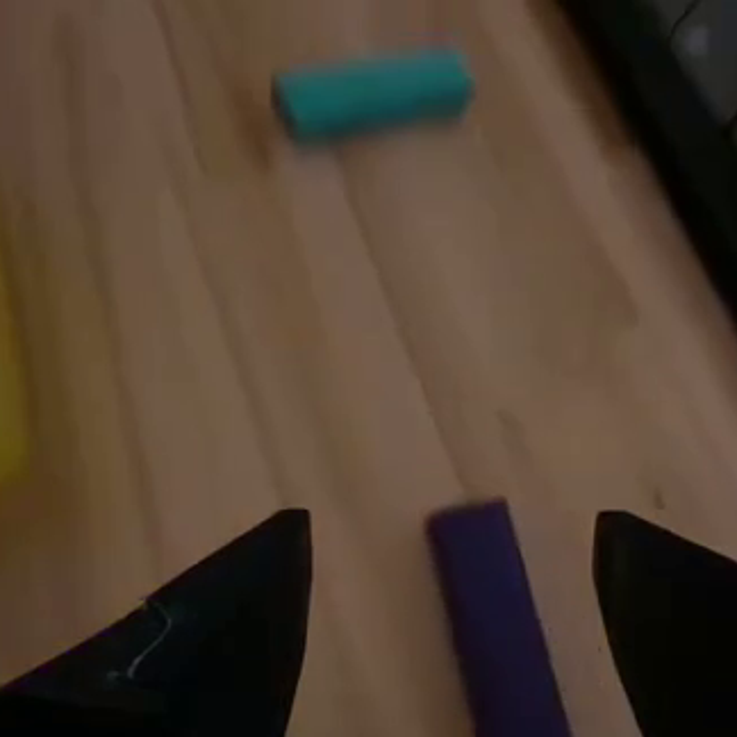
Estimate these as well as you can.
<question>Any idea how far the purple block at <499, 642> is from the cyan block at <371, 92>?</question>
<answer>~20.1 centimeters</answer>
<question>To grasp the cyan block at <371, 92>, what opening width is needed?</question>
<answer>~2.8 centimeters</answer>
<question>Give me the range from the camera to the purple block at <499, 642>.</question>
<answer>~20.8 centimeters</answer>
